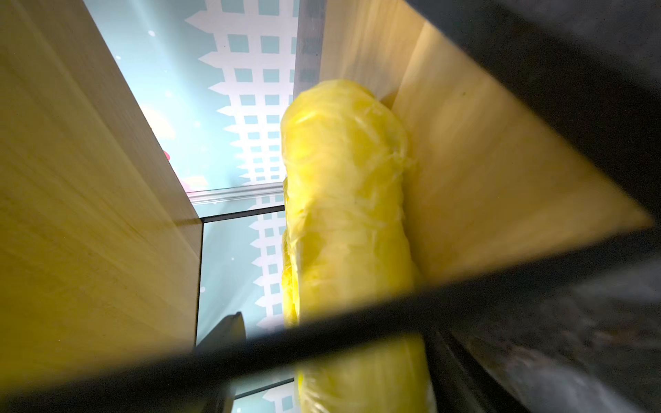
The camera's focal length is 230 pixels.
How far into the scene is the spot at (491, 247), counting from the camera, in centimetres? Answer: 7.2 centimetres
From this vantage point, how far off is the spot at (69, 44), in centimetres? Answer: 13.1 centimetres
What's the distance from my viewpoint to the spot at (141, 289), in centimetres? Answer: 17.1 centimetres
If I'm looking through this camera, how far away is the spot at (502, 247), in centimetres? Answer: 6.9 centimetres
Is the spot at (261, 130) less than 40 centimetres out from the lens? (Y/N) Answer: N
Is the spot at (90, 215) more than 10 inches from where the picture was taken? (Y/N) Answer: N
